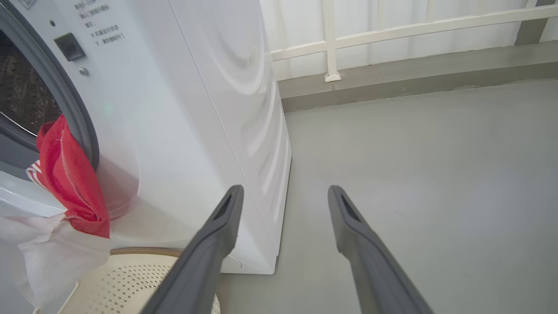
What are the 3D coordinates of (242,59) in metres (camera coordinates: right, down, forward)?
(-0.054, -0.154, 0.343)

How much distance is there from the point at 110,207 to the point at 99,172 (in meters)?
0.07

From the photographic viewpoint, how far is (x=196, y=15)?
0.739 ft

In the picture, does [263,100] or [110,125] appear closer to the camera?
[110,125]

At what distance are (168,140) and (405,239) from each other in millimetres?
460

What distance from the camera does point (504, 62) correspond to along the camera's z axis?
0.75 m

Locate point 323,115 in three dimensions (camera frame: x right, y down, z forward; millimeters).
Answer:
(189, -160, 858)

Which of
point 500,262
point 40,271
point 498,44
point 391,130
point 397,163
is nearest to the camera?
point 40,271

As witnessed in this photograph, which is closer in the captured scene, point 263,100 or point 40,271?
point 40,271

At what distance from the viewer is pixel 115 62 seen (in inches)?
6.94

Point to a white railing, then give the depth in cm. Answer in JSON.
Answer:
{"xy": [331, 44], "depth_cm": 85.4}

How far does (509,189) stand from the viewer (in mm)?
447

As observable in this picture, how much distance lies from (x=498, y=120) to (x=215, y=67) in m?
0.82

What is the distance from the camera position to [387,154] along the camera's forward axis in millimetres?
618

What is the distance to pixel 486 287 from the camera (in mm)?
329

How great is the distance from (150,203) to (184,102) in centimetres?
18.1

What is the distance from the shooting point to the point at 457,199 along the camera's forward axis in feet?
1.52

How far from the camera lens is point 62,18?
173 mm
